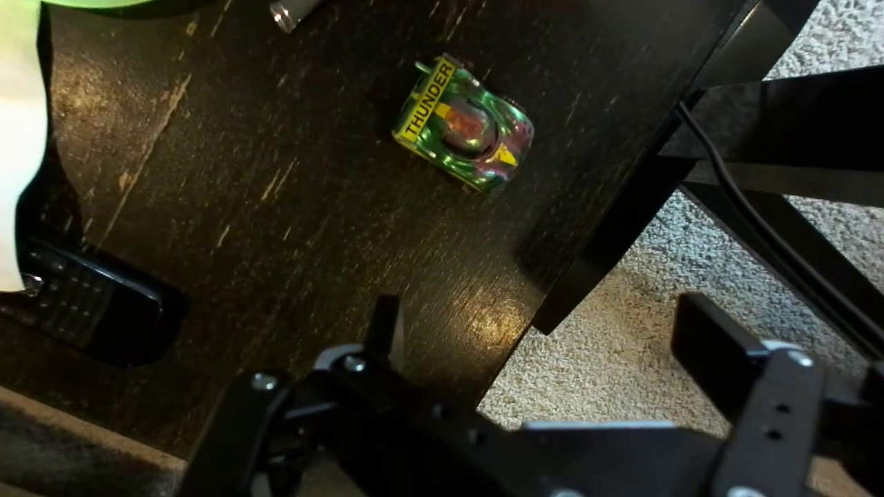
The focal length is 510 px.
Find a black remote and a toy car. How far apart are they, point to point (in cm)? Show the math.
Black remote: at (97, 304), depth: about 30.2 cm
Toy car: at (466, 128), depth: about 27.5 cm
Difference across the image: about 24.0 cm
Depth difference = 30.2 - 27.5 = 2.7 cm
Distance = sqrt(difference across the image^2 + depth difference^2) = sqrt(24.0^2 + 2.7^2) = 24.2 cm
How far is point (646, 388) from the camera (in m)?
0.852
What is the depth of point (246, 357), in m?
0.334
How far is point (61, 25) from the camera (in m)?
0.283
